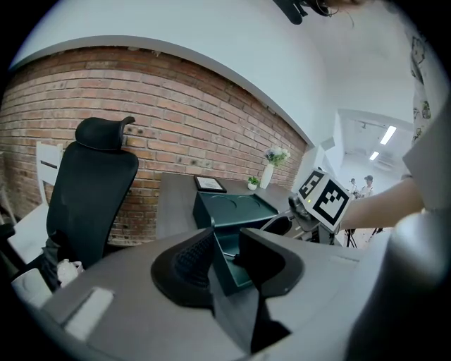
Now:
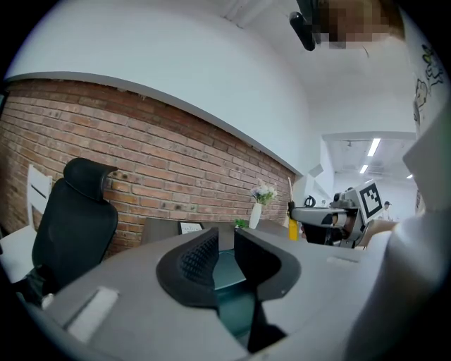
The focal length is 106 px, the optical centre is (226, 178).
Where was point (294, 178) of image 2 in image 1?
[305, 147]
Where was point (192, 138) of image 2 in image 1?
[208, 93]
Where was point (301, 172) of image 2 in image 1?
[313, 142]
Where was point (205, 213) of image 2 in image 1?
[219, 170]
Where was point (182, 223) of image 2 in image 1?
[199, 178]
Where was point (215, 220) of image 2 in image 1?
[229, 178]
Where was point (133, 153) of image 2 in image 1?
[148, 108]
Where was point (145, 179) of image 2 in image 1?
[161, 133]
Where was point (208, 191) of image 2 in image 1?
[223, 148]
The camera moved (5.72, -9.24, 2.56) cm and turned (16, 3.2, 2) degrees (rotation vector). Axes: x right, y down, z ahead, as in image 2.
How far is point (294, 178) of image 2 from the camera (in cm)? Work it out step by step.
Same point in image 1: (305, 147)
Lens distortion: too large to triangulate
Estimated depth: about 145.0 cm
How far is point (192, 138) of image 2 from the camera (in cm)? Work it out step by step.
Same point in image 1: (208, 93)
Lens distortion: too large to triangulate
Estimated depth: about 62.5 cm
